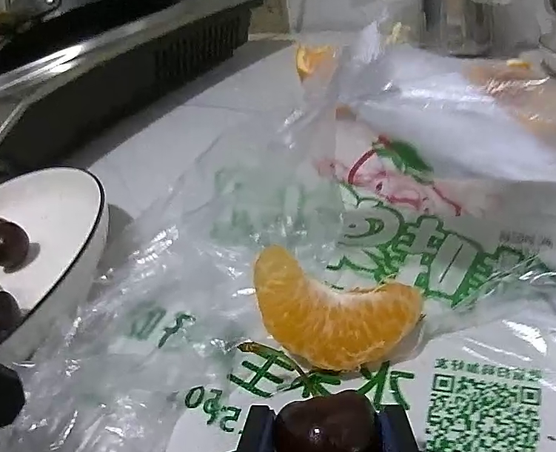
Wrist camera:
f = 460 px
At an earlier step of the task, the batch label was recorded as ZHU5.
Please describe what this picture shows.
A peeled citrus segment lies on a plastic bag with green printing, with a dark, shiny round fruit at the gripper in the foreground and a white, dark-rimmed dish holding similar fruit to the left.
Say whether the point at column 552, row 355 is located less than 3 inches from the camera that shot this.
no
For this photo, is the orange segment near column 336, row 318 or the point at column 348, row 450 closer to the camera? Reply in plain English.
It's the point at column 348, row 450.
Determine the distance from the cherry near column 329, row 451 to the orange segment near column 336, row 318. Reply in plain English.
Around 2.3 inches.
distance from camera to the cherry near column 329, row 451? Reply in plain English.
Looks like 3.9 inches.
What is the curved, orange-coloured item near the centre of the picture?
A peeled citrus segment
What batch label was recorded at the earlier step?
The recorded batch label was ZHU5.
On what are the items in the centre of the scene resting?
A printed plastic bag
